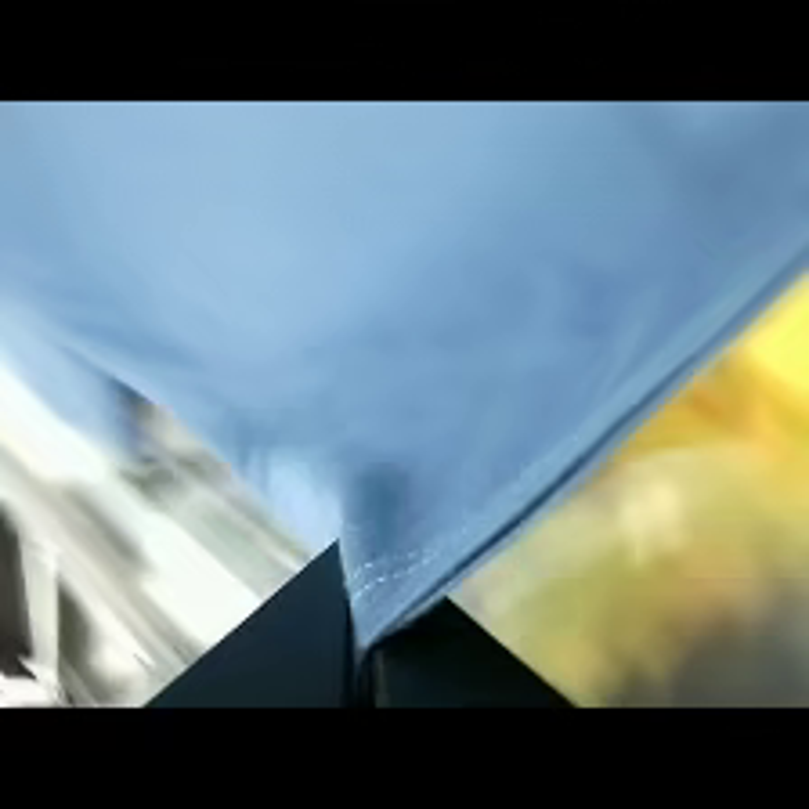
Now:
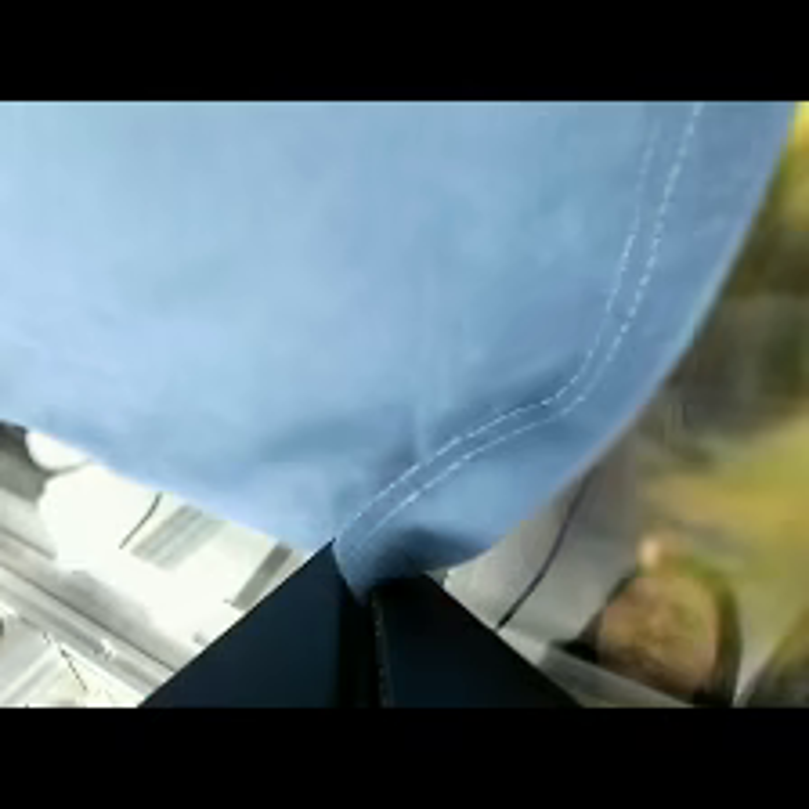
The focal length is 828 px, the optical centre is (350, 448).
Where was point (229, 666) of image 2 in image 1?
on the gripper
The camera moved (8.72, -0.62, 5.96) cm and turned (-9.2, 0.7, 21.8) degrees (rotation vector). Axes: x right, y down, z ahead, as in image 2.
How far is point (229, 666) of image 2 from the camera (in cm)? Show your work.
In image 1: it moves with the camera, so can't triangulate
Estimated depth ≈ 13.1 cm
